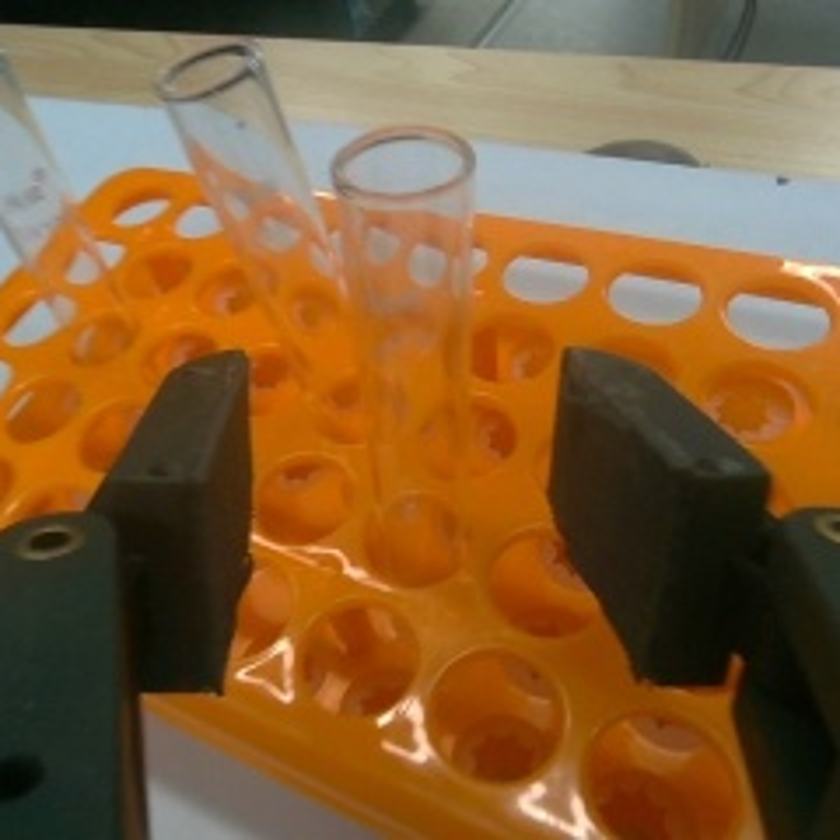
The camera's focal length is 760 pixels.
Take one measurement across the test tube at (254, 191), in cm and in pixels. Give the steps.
Real span ≈ 7.2 cm
Edges: (201, 50), (348, 440)
Span in pixels = sqrt((348 - 201)^2 + (440 - 50)^2) = 417 px
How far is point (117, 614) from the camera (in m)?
0.06
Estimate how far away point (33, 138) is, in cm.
13.0
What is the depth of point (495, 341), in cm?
15.5
